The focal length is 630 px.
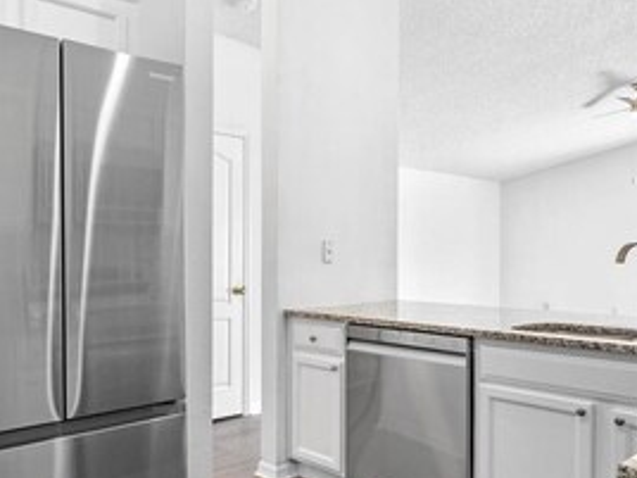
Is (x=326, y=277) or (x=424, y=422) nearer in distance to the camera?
(x=424, y=422)

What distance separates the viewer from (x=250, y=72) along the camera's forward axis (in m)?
4.58

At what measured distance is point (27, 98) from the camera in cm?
148

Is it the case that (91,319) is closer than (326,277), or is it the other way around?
(91,319)

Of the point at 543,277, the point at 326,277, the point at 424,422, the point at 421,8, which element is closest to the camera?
the point at 424,422

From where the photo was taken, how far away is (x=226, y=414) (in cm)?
433

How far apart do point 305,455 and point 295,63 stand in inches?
80.4

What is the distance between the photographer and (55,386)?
1.52m

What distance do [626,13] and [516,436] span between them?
3626 mm

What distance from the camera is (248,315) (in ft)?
14.6

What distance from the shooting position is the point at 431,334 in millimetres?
2822

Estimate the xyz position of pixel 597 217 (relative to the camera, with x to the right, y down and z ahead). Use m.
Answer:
(3.51, -0.26, 9.29)

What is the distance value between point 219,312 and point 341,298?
103 cm

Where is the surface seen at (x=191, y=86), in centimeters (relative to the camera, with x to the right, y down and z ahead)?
(-44, -51, 211)

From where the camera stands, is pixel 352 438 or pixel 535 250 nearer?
pixel 352 438

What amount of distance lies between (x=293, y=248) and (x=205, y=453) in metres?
1.45

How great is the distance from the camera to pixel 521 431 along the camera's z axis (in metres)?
2.54

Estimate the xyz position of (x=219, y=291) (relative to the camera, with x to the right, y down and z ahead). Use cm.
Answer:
(-70, 36, 426)

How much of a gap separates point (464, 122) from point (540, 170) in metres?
3.55

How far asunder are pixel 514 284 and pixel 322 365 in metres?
7.34

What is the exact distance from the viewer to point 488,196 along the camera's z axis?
31.7ft

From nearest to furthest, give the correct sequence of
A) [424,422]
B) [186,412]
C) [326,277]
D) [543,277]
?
[186,412]
[424,422]
[326,277]
[543,277]

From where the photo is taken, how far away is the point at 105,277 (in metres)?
1.65
